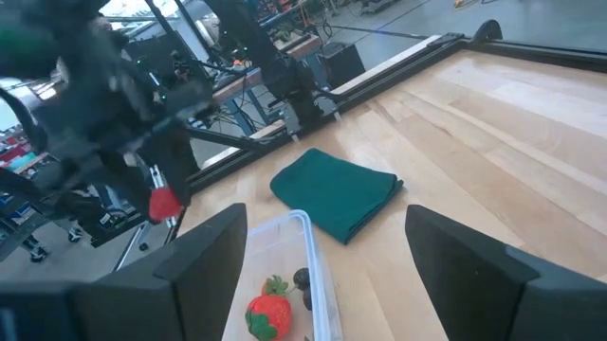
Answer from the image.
What's the depth of the spot at pixel x=487, y=68 in this frame?
Roughly 53.4 cm.
Find the depth of the tub near x=289, y=270.
Roughly 37.8 cm.
How far back from the lens is the spot at pixel x=198, y=299?
Roughly 6.4 cm.
depth of the spot at pixel x=349, y=223
Roughly 37.7 cm.
